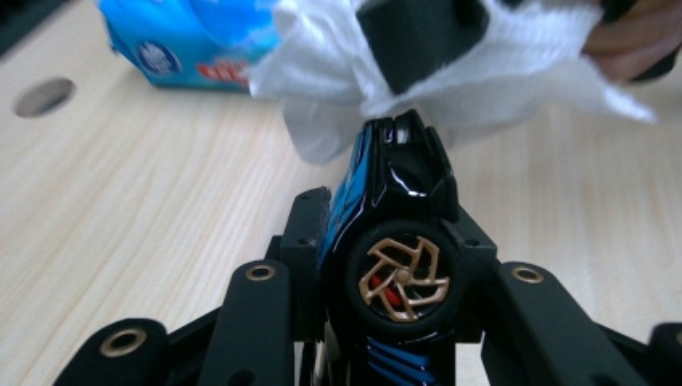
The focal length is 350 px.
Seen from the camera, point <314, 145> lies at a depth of 125 mm.
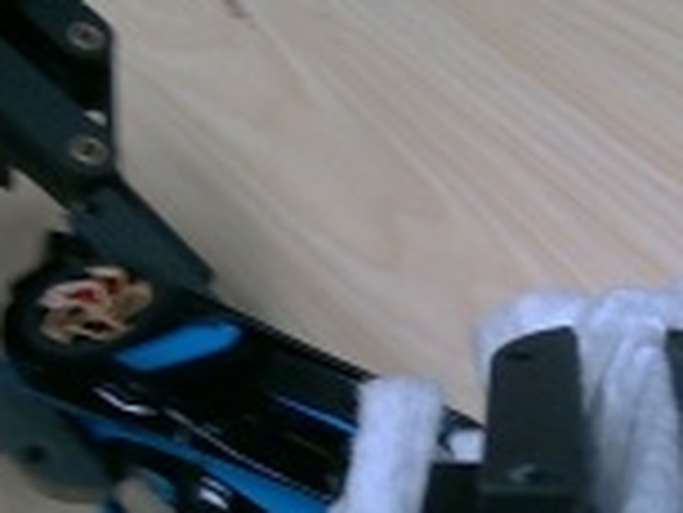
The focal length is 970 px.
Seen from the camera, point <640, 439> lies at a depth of 90 mm.
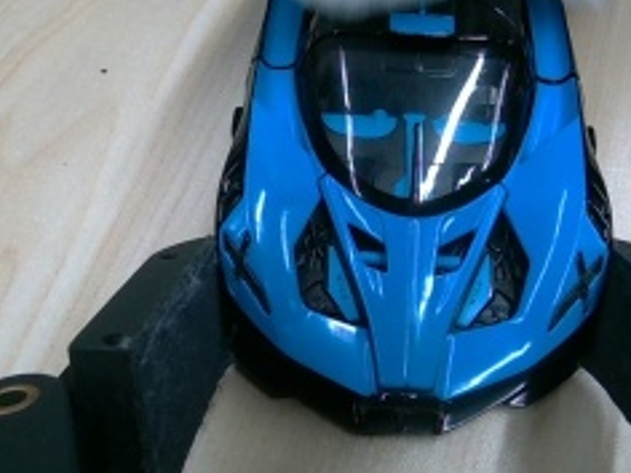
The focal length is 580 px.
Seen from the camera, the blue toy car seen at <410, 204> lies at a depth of 86 mm.
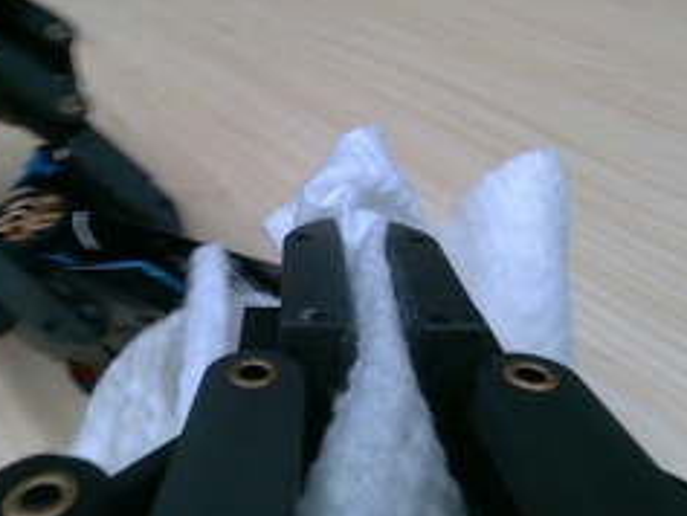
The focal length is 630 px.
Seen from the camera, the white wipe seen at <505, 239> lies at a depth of 124 mm.
